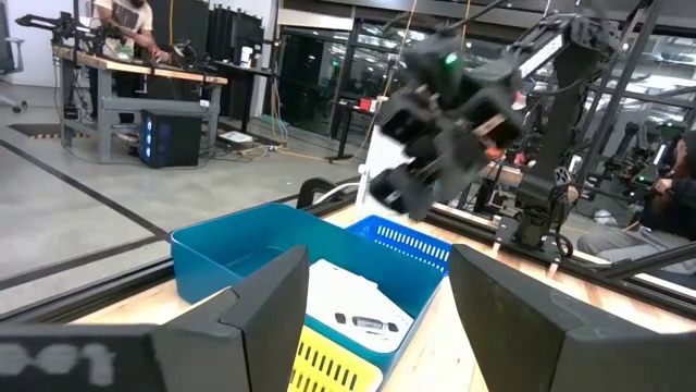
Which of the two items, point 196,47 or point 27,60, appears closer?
point 196,47

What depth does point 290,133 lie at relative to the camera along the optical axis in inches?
188.93

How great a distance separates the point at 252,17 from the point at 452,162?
12.192ft

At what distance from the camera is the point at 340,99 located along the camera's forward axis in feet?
14.277

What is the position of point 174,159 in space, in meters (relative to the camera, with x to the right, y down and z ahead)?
(-1.558, -0.356, 3.106)

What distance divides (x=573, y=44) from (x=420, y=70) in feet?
1.049

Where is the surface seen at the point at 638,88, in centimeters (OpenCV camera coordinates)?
(297.0, -114.1, 358.5)

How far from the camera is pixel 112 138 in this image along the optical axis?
316.8 centimetres

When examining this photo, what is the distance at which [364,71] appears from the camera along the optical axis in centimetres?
425.5

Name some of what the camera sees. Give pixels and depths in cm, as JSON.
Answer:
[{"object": "yellow tray", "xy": [331, 365], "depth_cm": 27.0}, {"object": "ribbed blue basket", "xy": [408, 240], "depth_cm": 56.4}]

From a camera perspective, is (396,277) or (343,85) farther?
(343,85)

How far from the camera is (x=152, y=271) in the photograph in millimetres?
376

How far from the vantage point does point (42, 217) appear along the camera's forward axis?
6.356 ft

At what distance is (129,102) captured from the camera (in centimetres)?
281.6

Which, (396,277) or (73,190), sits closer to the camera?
(396,277)

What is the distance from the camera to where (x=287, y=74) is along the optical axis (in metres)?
4.624

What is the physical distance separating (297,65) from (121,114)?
2.240 m

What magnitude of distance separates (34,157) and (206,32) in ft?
5.696
